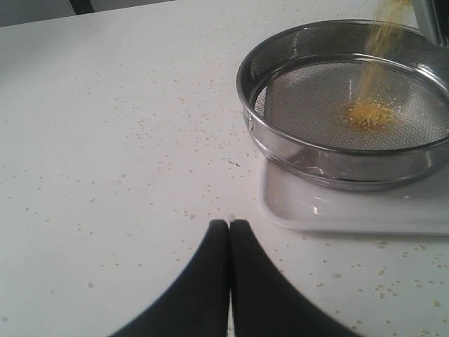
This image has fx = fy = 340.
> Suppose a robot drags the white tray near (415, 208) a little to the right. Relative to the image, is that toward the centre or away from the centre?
away from the centre
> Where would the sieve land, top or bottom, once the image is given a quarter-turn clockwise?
bottom
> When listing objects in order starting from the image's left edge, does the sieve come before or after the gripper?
after
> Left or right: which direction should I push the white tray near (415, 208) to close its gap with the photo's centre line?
left
